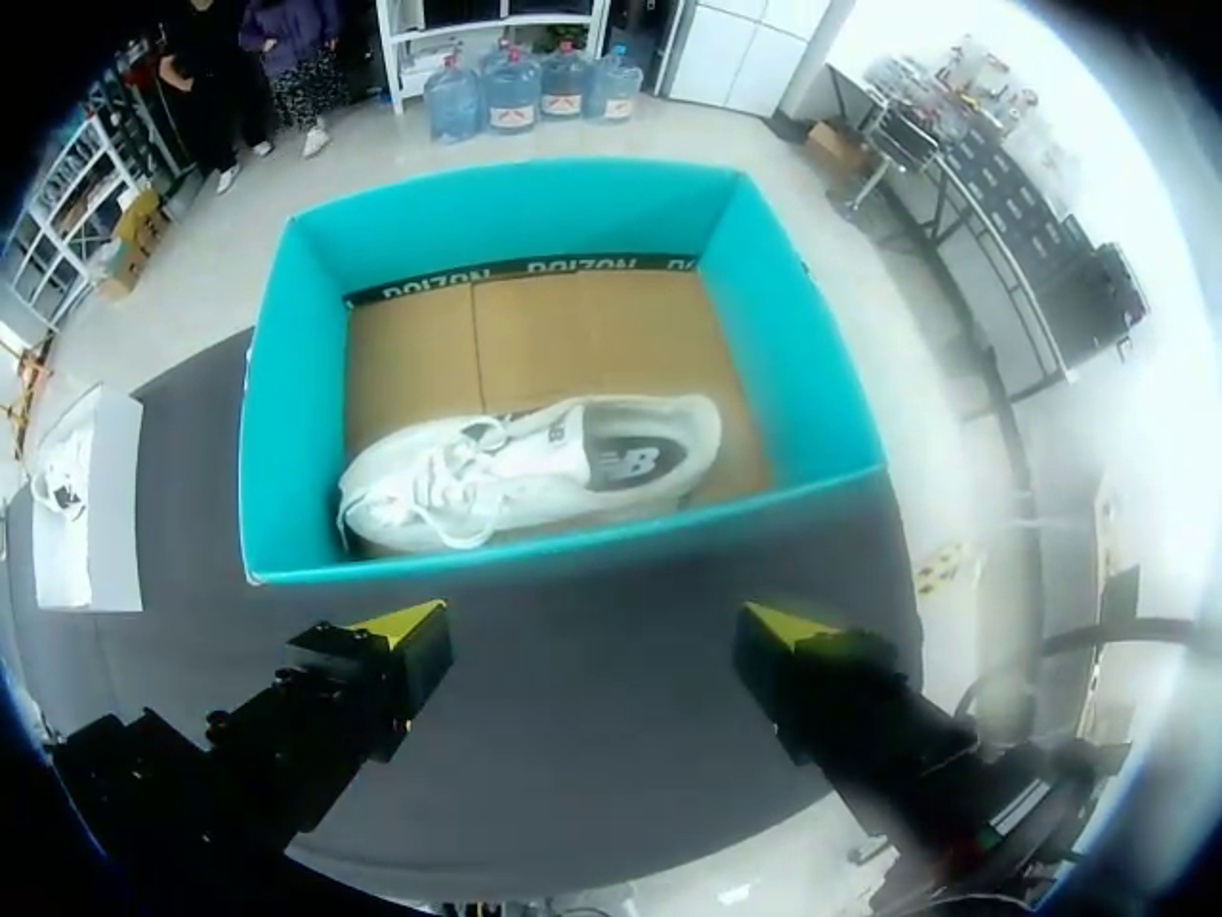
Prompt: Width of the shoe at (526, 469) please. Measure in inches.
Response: 2.7 inches

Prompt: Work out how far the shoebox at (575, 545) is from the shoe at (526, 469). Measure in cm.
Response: 7.3 centimeters

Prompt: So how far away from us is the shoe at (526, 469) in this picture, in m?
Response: 0.241 meters

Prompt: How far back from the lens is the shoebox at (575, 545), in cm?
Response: 18.7 centimeters

